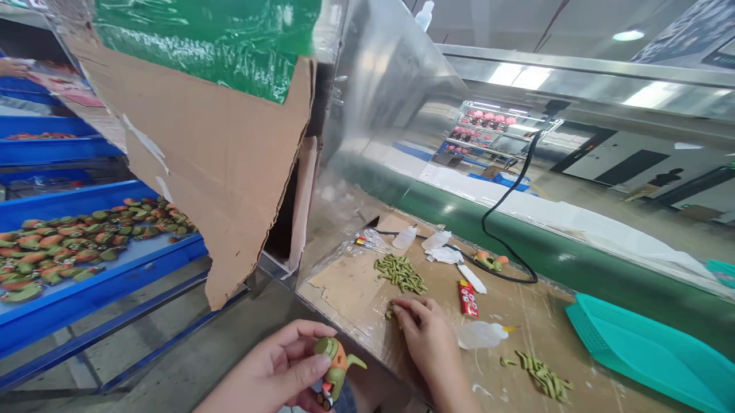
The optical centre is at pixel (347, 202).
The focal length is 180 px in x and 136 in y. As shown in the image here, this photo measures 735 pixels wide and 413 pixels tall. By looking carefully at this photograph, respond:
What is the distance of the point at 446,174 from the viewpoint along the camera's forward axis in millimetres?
1045

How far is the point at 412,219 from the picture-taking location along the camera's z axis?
571 mm

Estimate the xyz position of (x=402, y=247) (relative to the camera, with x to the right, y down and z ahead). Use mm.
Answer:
(135, 149, 444)

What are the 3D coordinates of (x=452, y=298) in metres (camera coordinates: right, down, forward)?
(0.207, 0.254, 0.356)

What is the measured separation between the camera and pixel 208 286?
2.470 feet

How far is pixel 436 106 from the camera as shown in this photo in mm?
526

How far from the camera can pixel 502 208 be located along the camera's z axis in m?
0.855

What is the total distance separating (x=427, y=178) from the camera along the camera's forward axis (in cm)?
96.1

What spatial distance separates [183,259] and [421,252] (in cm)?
61.6

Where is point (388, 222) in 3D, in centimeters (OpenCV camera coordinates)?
(12.1, 8.3, 53.0)

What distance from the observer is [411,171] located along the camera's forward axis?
99.5 cm

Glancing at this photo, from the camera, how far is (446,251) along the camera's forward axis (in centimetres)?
44.9

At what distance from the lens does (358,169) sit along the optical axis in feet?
1.867
